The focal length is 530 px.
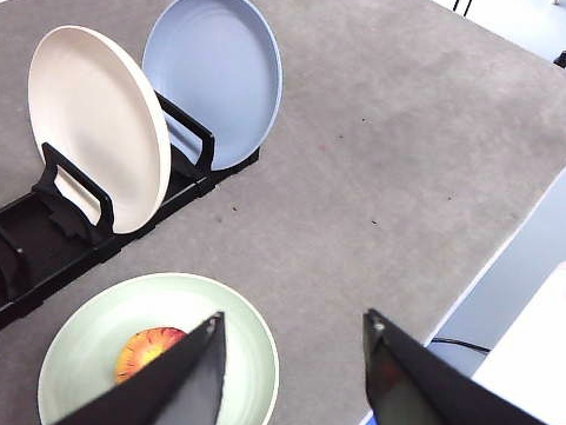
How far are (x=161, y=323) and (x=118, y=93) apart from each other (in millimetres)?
223

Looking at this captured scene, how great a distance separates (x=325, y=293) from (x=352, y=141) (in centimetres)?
24.3

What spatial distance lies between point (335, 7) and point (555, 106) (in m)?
0.395

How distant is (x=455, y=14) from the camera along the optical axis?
3.147 feet

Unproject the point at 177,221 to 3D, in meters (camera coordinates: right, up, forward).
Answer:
(-0.119, -0.011, 0.603)

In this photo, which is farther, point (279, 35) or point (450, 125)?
point (279, 35)

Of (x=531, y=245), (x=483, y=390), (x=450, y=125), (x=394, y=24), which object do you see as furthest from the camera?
(x=531, y=245)

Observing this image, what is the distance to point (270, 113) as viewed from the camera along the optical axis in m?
0.577

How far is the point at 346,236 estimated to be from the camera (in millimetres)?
615

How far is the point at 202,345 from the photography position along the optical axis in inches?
4.30

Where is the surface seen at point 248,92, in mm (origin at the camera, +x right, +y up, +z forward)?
(-38, 135, 602)

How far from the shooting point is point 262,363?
0.490 m

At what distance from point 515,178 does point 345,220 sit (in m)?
0.255

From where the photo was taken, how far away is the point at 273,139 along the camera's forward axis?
70.4 centimetres

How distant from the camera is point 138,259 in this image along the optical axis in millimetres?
567

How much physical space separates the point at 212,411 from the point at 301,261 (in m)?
0.473

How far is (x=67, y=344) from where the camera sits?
18.97 inches

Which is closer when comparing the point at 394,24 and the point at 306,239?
the point at 306,239

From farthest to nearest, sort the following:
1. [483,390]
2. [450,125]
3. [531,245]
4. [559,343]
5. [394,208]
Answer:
[531,245] → [450,125] → [394,208] → [559,343] → [483,390]

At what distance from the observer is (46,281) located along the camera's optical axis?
0.518 m

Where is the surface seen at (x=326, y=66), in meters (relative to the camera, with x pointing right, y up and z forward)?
(0.067, 0.223, 0.818)

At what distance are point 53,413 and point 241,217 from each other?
0.275m

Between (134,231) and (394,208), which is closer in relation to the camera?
(134,231)
